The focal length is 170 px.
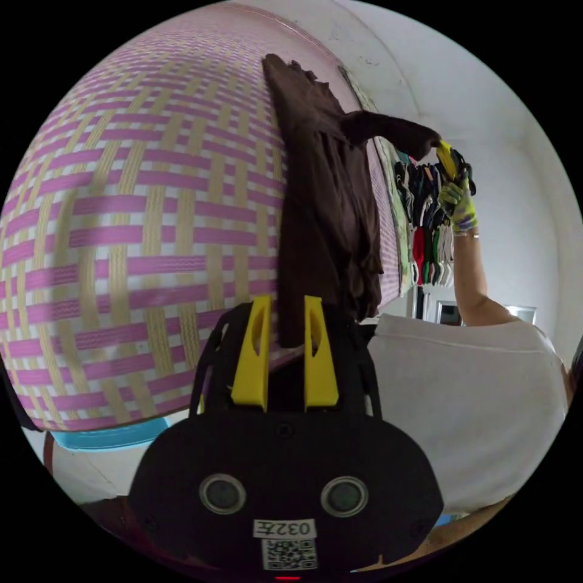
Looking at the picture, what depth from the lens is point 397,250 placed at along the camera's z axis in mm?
888

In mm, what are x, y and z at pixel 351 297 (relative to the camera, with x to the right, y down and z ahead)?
(114, -1, 320)

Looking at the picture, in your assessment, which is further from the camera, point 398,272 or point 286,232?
point 398,272

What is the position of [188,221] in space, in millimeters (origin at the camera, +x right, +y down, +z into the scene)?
(-102, -74, 138)

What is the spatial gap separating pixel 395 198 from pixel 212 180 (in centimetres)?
111.7

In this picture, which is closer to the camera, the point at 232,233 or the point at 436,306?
the point at 232,233

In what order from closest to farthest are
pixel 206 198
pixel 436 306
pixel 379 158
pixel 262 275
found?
pixel 206 198 → pixel 262 275 → pixel 379 158 → pixel 436 306

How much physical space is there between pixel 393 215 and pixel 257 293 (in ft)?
3.403

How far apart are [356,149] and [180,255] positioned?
0.546 metres

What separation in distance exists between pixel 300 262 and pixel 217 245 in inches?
4.37

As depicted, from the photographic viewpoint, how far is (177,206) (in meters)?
0.127

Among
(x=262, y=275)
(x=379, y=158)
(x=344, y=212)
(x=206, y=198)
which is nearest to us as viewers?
(x=206, y=198)

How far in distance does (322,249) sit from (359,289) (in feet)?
0.612

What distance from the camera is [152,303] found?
12.0cm

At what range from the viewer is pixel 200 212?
0.145 metres

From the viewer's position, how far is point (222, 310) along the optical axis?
0.567ft

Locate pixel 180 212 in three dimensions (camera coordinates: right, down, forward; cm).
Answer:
(-10.8, -8.1, 13.0)

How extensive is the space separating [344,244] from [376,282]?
0.242 metres

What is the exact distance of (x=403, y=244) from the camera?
35.19 inches

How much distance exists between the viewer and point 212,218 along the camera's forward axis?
0.155 m

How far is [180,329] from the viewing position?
141 mm

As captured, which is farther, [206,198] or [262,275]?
[262,275]

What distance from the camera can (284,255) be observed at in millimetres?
222
